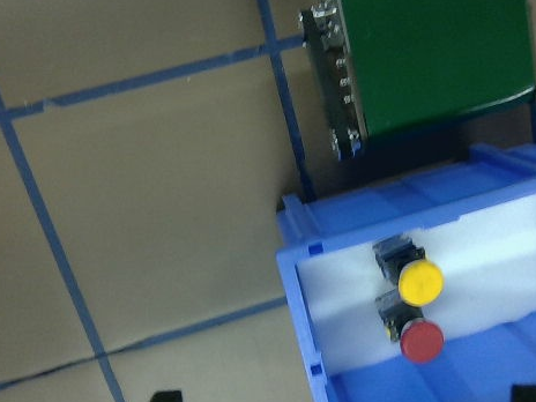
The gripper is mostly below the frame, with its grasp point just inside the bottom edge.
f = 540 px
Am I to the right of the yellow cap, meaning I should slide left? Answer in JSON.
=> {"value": false}
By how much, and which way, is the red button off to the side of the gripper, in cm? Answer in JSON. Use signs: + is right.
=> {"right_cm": 9.6}
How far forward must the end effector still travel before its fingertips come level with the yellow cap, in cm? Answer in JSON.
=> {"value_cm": 31.1}
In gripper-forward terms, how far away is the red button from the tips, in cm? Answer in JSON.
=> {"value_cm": 32.3}
